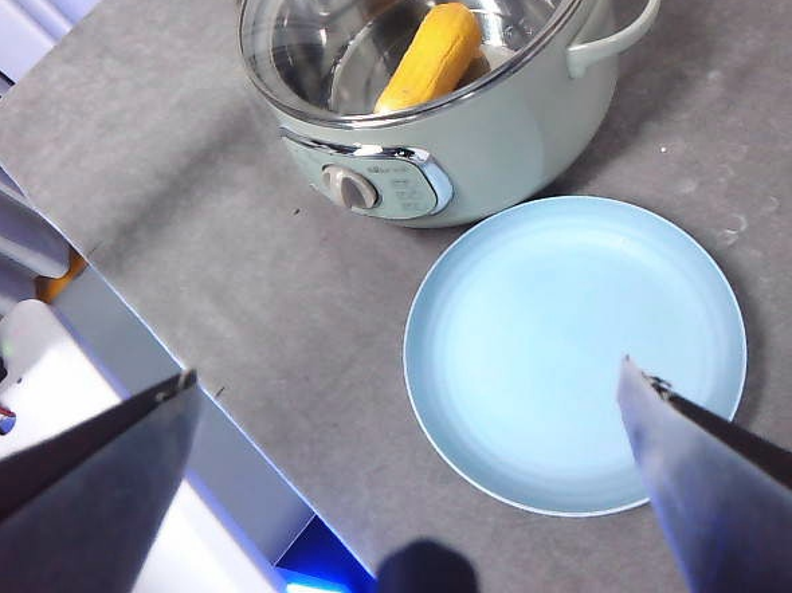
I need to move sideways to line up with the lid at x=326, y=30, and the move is 6.8 cm to the left.
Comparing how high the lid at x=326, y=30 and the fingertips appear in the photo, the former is higher.
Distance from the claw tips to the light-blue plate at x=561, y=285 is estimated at 28.6 cm.
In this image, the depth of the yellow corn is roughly 41.2 cm.
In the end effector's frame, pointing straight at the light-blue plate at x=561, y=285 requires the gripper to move down.
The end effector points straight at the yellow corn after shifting 2.1 cm to the right and 6.6 cm up.
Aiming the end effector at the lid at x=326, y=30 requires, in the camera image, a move up.
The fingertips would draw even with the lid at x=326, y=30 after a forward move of 38.7 cm.
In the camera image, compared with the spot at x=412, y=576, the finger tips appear higher.
